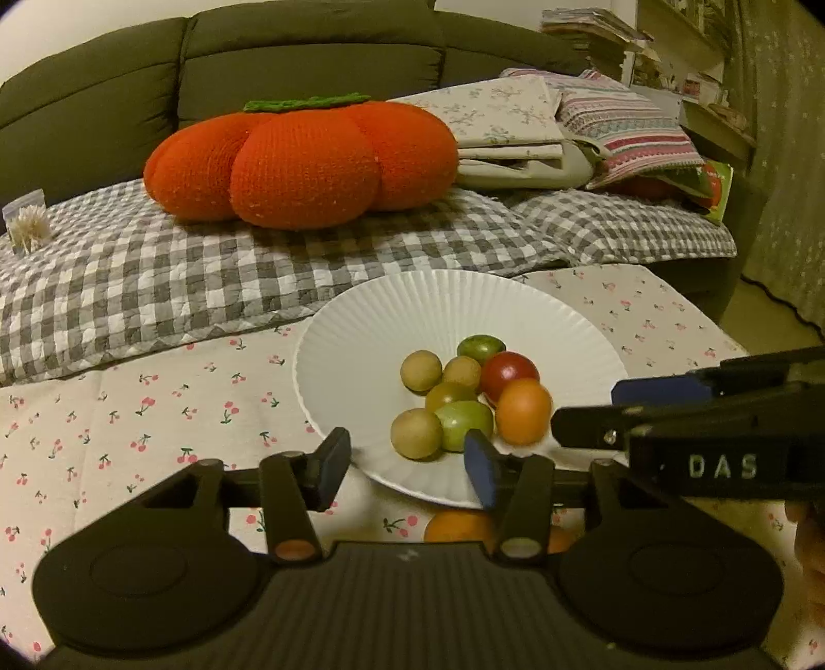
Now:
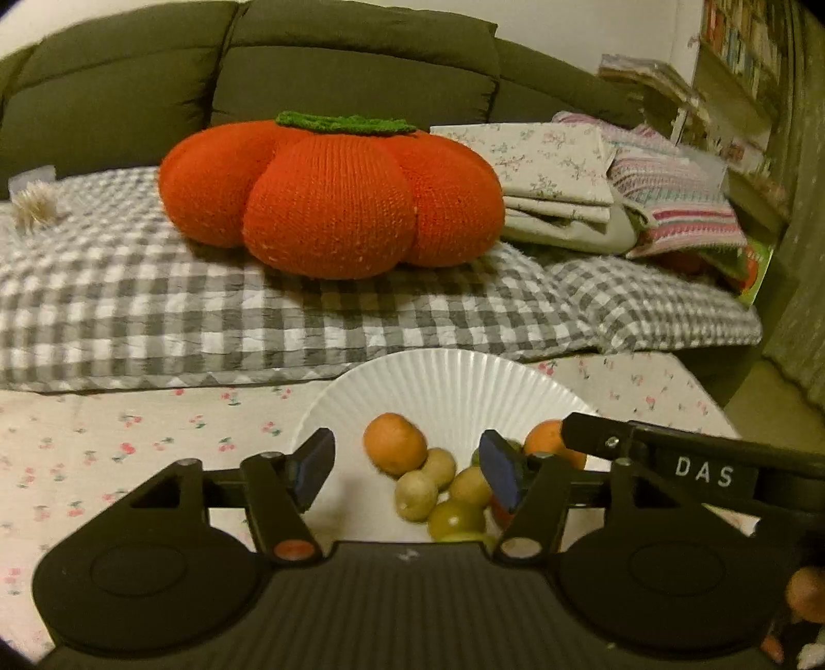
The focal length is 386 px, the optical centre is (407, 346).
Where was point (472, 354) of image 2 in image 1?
[446, 272]
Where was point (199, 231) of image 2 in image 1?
[192, 207]
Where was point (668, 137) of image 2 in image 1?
[617, 78]
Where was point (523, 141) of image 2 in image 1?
[472, 99]
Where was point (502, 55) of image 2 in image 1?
[444, 26]
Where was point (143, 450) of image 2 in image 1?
[162, 399]
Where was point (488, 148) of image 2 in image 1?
[441, 110]
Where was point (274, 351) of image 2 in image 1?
[271, 296]
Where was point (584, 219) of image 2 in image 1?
[539, 157]
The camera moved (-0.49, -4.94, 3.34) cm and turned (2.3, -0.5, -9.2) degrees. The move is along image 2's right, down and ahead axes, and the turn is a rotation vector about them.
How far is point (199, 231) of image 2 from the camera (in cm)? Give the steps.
In image 1: (192, 207)
Lens distortion: too large to triangulate
Depth by eye ~ 26.1 cm
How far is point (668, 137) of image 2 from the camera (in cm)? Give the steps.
In image 1: (617, 78)
Lens distortion: too large to triangulate
Depth by eye ~ 90.1 cm
